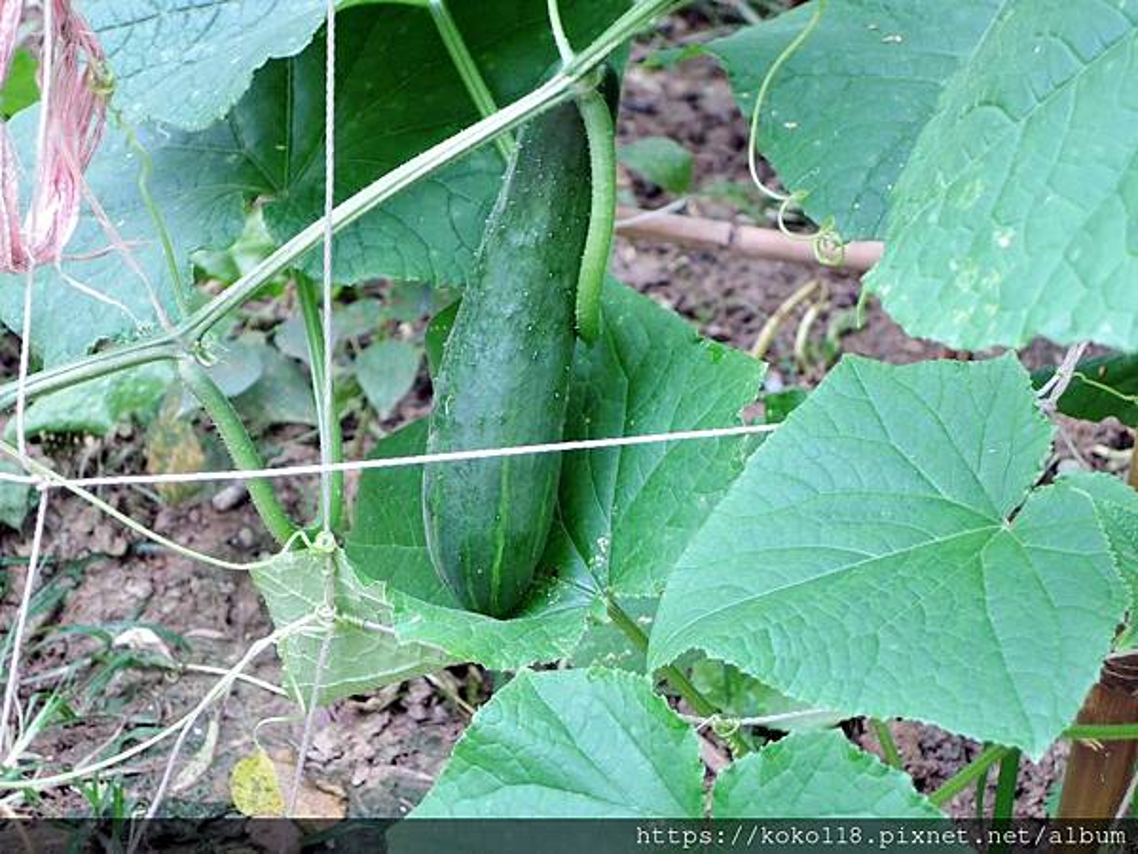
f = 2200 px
How wide does the wooden stick at x=734, y=238 measure?
16 mm
Sanity check: how long is the cucumber at x=511, y=372 really?
212 mm
Set the gripper width for the hairy stem at x=598, y=213: how wide is it?
10 mm
the cucumber at x=511, y=372 broader than 100 mm
no
Figure out the length of the cucumber leaf at x=636, y=765.
163 mm
how wide would u say the cucumber stem at x=323, y=412 is
8 mm
